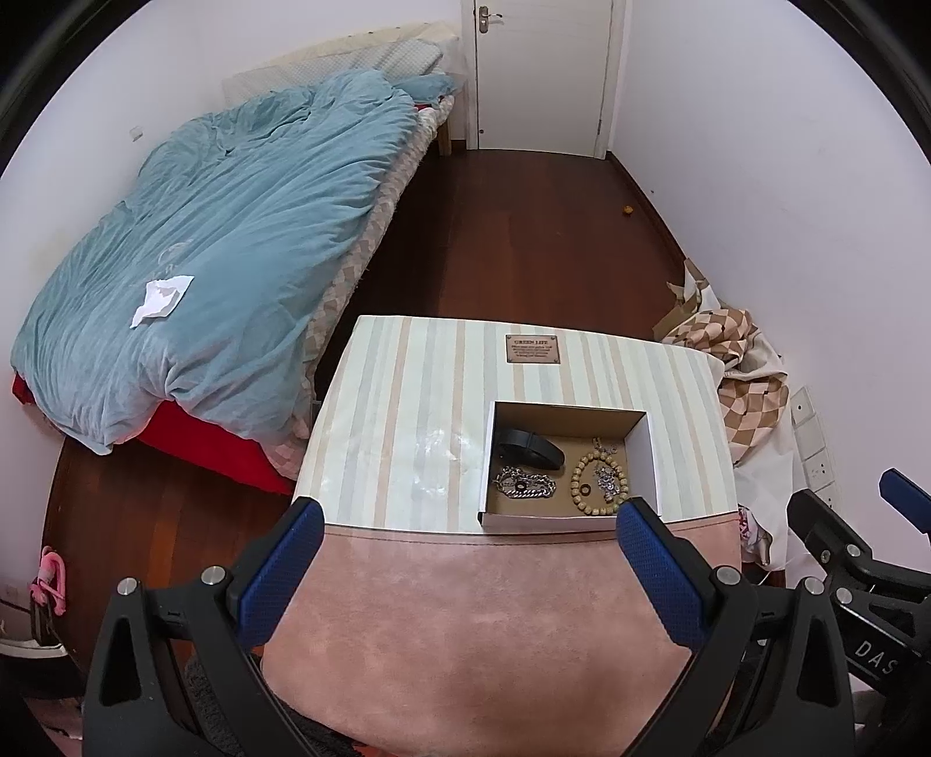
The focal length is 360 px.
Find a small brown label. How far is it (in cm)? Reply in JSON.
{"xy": [522, 348], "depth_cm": 49.8}
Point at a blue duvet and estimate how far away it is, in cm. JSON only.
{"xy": [253, 201], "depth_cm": 55.6}
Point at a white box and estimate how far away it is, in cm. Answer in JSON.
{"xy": [567, 427], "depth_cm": 40.3}
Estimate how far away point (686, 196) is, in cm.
111.2
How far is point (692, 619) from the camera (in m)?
0.058
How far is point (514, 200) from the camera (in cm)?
155.9
